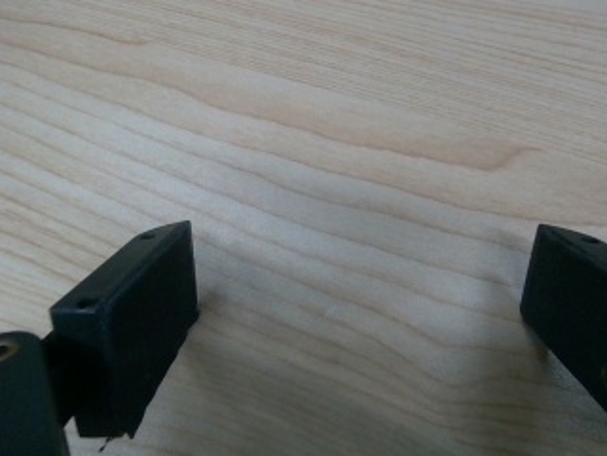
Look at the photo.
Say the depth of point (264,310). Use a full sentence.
The distance between the lens and point (264,310) is 0.103 m.
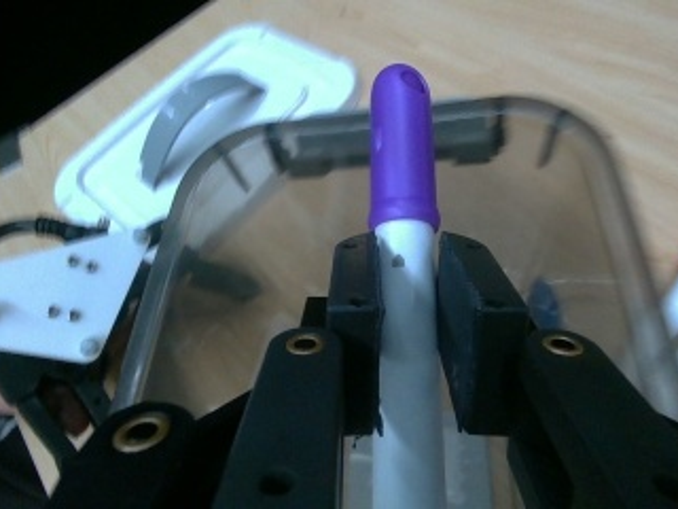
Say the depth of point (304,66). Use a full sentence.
The distance between the lens and point (304,66) is 0.406 m.
